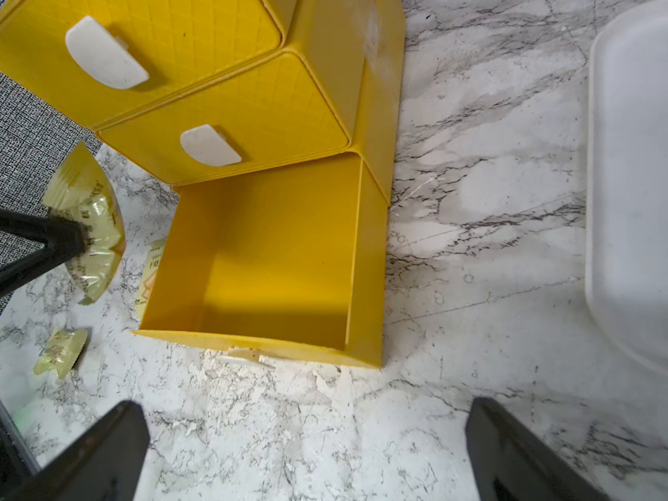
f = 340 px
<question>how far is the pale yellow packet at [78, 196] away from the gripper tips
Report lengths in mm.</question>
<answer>172 millimetres.</answer>
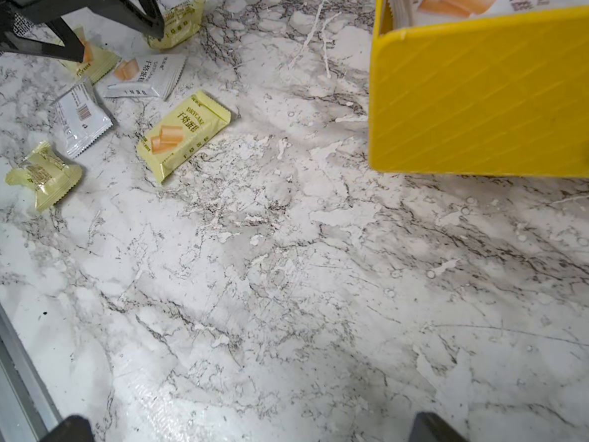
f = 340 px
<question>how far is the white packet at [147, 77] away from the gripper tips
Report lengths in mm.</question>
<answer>379 millimetres.</answer>
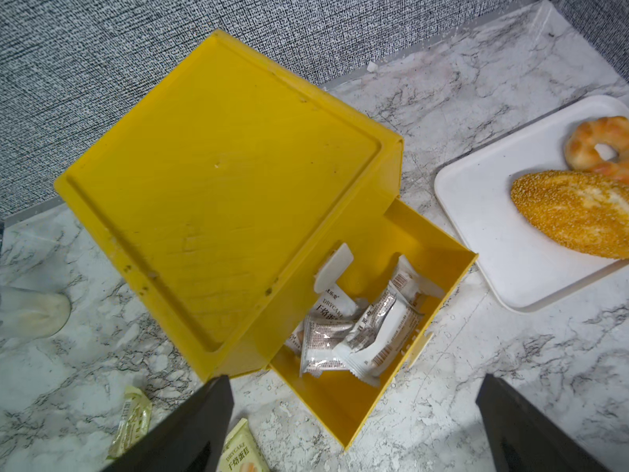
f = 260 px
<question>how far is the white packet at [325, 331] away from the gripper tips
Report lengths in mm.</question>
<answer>159 millimetres.</answer>
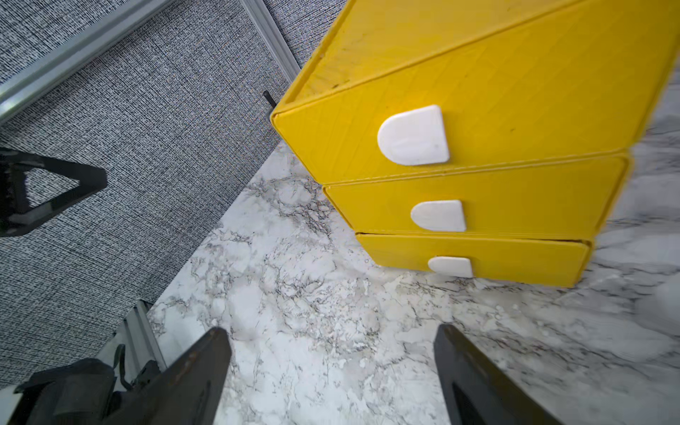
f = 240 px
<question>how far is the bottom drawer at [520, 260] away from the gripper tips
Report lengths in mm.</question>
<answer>186 millimetres.</answer>
